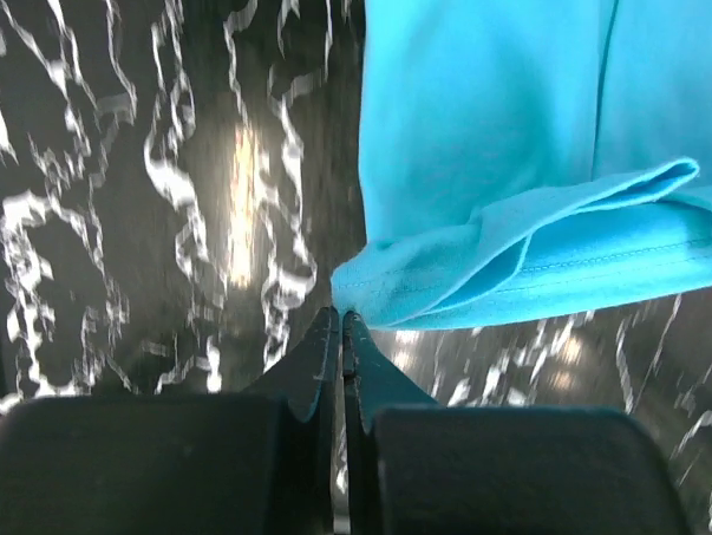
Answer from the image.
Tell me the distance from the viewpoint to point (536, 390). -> 26.2 centimetres
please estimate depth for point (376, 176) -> 22.0 centimetres
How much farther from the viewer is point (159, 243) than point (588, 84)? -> 3.3 centimetres
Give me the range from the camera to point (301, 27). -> 20.7 centimetres
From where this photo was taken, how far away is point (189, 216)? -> 23.3 centimetres
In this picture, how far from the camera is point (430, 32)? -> 20.3 centimetres
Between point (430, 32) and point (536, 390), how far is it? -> 19.6 centimetres
